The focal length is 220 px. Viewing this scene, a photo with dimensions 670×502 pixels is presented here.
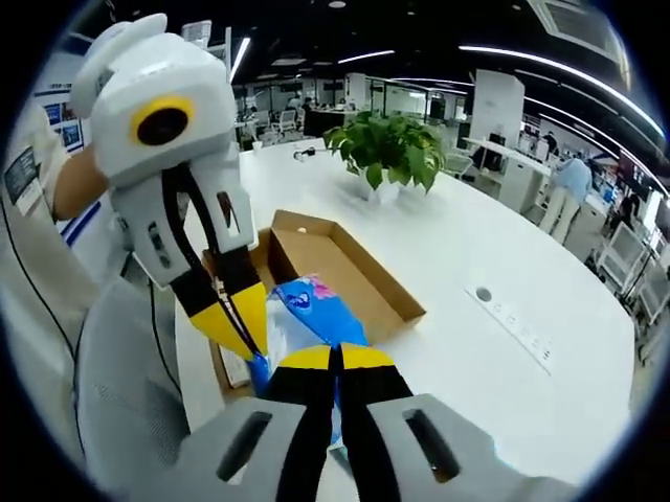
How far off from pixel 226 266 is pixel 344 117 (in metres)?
2.970

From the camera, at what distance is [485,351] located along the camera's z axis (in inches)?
11.36

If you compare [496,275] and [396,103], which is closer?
[496,275]

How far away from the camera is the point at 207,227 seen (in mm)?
111

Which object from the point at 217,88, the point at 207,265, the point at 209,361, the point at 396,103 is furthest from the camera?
the point at 396,103

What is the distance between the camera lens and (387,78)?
16.521 feet

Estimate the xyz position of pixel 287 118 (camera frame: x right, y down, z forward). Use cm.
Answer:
(-117.9, -312.2, 460.6)

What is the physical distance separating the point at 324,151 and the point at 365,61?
558.3 cm

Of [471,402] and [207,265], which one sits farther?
[207,265]

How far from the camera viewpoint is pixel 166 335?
322 mm

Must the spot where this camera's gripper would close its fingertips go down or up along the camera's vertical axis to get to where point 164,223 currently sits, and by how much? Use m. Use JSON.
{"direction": "up", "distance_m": 0.068}

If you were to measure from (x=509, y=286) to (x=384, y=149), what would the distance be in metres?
0.480

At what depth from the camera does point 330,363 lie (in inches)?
3.47

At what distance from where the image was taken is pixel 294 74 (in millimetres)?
4924

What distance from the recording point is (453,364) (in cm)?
28.3

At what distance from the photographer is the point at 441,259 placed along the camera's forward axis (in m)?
0.484

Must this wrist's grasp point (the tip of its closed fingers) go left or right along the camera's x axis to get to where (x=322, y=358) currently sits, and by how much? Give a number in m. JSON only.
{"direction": "left", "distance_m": 0.017}

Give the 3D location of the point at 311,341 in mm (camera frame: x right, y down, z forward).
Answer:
(-16, 61, 134)

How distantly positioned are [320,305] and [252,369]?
2.74 inches

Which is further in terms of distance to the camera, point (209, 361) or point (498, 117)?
point (498, 117)

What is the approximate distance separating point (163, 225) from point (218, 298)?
50mm

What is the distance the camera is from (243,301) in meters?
0.113

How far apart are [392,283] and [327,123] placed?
112.00 inches

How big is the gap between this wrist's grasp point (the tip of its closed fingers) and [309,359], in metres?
0.044

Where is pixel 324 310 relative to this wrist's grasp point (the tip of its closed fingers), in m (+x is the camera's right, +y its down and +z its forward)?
(-0.020, -0.009, 0.030)

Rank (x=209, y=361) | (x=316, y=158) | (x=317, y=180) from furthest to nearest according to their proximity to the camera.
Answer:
(x=316, y=158)
(x=317, y=180)
(x=209, y=361)

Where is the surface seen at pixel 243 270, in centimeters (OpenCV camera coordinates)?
(-5.2, 1.3, 11.5)
